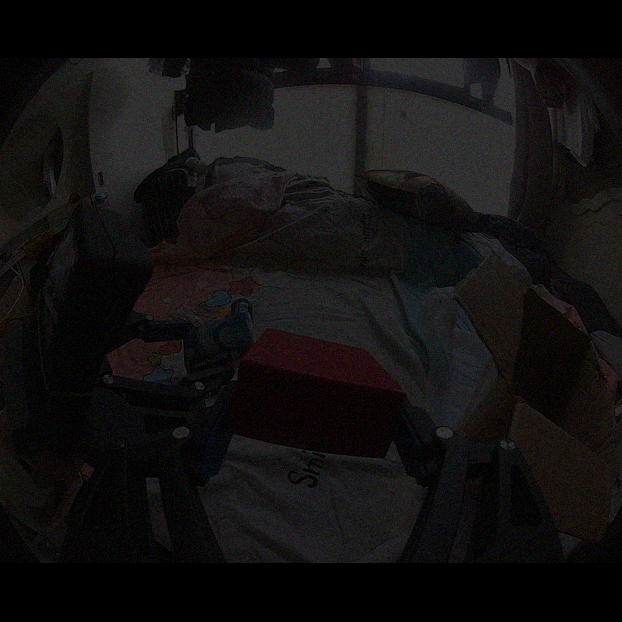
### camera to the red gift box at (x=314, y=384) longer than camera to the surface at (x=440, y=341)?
no

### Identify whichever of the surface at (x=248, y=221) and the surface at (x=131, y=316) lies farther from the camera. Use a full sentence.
Between the surface at (x=248, y=221) and the surface at (x=131, y=316), the object deeper in the scene is the surface at (x=248, y=221).

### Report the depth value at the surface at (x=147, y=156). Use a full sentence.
Along the camera's viewing axis, the surface at (x=147, y=156) is 90.3cm out.

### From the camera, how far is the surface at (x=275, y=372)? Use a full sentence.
The picture puts the surface at (x=275, y=372) at a depth of 8.8cm.

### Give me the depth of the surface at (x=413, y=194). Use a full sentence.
From the look of it, the surface at (x=413, y=194) is 54.9cm from the camera.

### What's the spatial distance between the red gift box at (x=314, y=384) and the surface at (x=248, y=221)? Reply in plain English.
Straight-line distance, the red gift box at (x=314, y=384) to the surface at (x=248, y=221): 64.7cm.

